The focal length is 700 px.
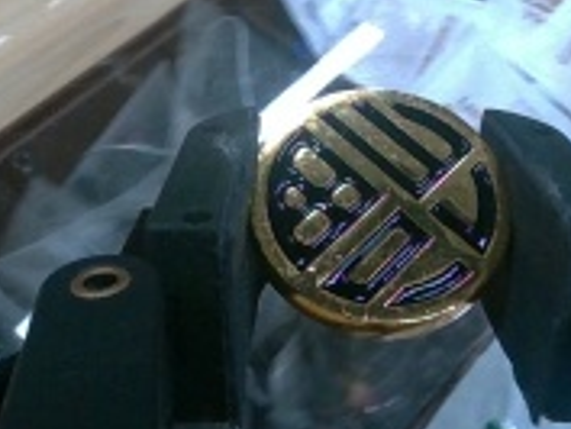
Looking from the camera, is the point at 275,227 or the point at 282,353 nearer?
the point at 275,227

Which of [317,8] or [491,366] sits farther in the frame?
[317,8]

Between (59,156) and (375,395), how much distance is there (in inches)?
4.17

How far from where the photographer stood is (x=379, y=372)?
0.553 ft

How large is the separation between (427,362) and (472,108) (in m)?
0.089

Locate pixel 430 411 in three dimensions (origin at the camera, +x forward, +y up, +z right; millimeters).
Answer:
(158, -43, 32)

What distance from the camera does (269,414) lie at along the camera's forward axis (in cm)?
16.7

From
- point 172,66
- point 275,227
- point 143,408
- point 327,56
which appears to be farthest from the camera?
point 327,56

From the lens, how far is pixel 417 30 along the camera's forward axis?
240mm

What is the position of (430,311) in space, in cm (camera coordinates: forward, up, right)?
(9.0, -1.2, 1.8)

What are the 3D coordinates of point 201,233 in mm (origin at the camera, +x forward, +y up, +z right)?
(74, -2, -9)

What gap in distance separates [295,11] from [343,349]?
0.414ft

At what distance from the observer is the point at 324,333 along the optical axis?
173mm

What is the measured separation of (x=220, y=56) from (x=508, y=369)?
0.121m

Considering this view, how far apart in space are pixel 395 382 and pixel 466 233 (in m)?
0.082

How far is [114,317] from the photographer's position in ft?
0.221

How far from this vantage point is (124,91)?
0.205 metres

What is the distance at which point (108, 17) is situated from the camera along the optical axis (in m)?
0.297

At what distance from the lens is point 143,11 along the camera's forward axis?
298 millimetres

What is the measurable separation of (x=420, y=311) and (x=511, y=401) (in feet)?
0.245

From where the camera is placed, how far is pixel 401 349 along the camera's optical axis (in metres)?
0.170

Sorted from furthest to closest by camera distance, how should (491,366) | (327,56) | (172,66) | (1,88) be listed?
(1,88) → (327,56) → (172,66) → (491,366)

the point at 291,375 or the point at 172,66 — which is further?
the point at 172,66
